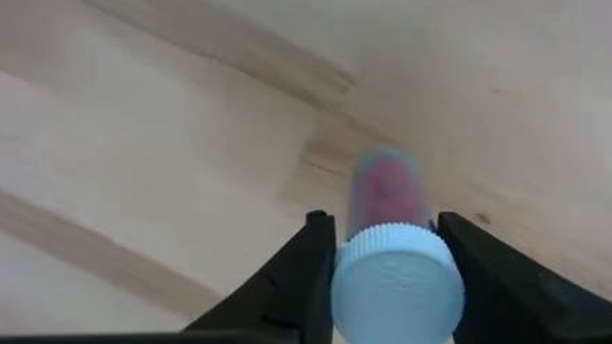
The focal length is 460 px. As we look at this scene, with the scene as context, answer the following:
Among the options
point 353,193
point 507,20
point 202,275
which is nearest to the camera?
point 507,20

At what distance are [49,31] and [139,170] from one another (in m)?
0.056

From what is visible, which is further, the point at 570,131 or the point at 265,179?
the point at 265,179

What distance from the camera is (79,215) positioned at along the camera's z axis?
0.188 meters

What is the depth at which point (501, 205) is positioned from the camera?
15.4cm

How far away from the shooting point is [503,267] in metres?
0.074

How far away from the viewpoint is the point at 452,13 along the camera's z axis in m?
0.138

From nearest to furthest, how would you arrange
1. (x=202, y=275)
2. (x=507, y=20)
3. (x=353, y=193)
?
(x=507, y=20) < (x=353, y=193) < (x=202, y=275)

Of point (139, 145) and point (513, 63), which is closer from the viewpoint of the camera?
point (513, 63)

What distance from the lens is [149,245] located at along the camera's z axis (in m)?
0.187

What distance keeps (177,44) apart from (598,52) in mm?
137

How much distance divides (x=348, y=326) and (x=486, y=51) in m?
0.098

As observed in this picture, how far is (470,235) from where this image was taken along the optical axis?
0.293 ft

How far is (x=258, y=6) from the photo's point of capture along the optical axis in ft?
0.490

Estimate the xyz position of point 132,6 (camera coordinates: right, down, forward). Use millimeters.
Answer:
(-57, -55, 157)

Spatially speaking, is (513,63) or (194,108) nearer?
(513,63)

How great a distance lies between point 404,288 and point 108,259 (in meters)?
0.145

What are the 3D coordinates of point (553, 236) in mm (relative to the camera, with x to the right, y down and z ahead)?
(87, 23, 154)

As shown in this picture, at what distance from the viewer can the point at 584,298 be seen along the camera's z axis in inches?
2.49

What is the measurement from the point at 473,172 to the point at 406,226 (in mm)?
76

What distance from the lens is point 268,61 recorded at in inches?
6.08

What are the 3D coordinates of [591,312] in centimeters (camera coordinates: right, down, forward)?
(3.9, 1.9, 5.9)

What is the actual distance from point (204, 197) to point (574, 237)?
0.134 metres
